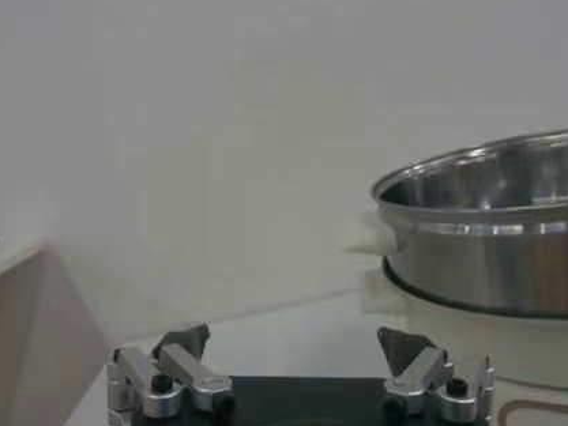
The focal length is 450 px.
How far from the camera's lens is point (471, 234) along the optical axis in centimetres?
30.1

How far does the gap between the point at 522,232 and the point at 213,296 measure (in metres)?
0.553

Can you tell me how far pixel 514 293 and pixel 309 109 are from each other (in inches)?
18.03

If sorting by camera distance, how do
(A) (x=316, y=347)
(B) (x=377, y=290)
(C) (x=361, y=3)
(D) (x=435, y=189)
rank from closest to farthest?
(B) (x=377, y=290) < (D) (x=435, y=189) < (A) (x=316, y=347) < (C) (x=361, y=3)

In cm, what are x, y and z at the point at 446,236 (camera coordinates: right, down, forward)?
(11.4, 1.6, 31.6)

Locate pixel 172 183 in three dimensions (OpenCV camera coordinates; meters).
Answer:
(-0.177, -0.047, 0.713)

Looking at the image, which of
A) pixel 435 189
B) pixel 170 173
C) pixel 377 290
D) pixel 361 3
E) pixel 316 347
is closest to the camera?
pixel 377 290

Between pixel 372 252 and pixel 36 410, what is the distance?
749 mm

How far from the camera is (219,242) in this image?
0.729 m

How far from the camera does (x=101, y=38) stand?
67.3 cm

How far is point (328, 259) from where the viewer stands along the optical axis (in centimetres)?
73.0

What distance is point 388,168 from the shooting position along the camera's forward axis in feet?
2.302

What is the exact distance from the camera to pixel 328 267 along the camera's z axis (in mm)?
732

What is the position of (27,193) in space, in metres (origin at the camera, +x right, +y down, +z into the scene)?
(-0.416, -0.031, 0.722)

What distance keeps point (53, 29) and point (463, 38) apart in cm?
60.9

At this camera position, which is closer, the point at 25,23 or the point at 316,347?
the point at 316,347

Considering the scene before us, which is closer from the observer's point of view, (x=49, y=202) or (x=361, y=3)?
(x=361, y=3)

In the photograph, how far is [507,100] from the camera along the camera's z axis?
676 mm

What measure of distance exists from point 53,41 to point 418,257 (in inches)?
24.81

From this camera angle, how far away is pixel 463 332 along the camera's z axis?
0.335 metres

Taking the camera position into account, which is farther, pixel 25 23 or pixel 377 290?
pixel 25 23

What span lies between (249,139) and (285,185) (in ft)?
0.296

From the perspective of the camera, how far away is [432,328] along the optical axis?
363mm
